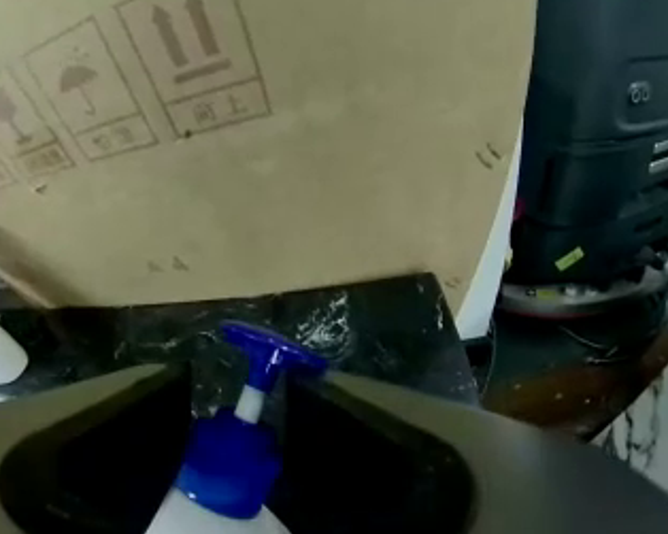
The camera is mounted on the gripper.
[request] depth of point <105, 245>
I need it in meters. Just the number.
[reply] 0.200
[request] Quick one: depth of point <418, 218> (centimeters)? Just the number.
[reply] 21.2
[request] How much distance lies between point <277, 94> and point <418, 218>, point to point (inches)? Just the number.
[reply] 4.8
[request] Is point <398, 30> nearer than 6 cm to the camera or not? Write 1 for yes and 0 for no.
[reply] 0
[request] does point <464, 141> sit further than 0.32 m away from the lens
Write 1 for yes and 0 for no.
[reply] 0
